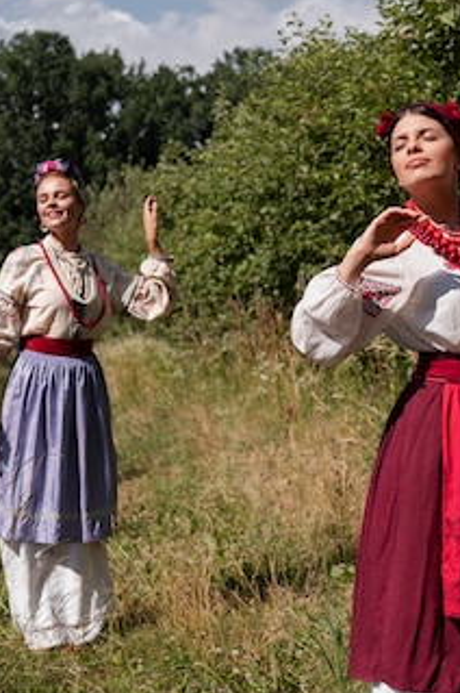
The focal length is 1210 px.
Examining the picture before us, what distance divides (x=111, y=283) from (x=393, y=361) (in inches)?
111

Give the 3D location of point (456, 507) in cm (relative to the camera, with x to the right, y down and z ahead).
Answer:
(55, 39, 291)

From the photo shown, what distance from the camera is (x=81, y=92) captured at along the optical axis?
144ft

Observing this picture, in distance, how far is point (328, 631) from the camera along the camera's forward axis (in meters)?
4.22

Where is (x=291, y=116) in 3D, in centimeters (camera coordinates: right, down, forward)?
(51, -188, 986)

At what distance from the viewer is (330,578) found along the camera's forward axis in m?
5.18

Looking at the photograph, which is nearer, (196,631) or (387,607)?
(387,607)

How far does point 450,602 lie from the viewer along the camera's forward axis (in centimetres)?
290

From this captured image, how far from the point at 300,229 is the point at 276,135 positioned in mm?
988

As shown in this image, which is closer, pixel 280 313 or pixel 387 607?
pixel 387 607

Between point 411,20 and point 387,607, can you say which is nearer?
point 387,607

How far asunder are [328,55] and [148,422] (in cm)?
336

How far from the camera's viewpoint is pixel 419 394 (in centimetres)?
305

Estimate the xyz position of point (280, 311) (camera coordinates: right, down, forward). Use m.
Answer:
(0.42, -0.29, 10.00)

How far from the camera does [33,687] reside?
14.1ft

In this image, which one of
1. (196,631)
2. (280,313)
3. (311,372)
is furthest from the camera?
(280,313)

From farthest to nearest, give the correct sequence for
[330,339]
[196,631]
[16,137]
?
[16,137]
[196,631]
[330,339]

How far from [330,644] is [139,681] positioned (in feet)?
2.36

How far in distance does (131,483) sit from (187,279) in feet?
14.0

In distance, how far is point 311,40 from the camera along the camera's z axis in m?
10.7

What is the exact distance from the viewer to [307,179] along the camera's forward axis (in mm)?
9299

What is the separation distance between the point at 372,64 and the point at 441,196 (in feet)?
18.9

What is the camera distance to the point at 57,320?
4.89m
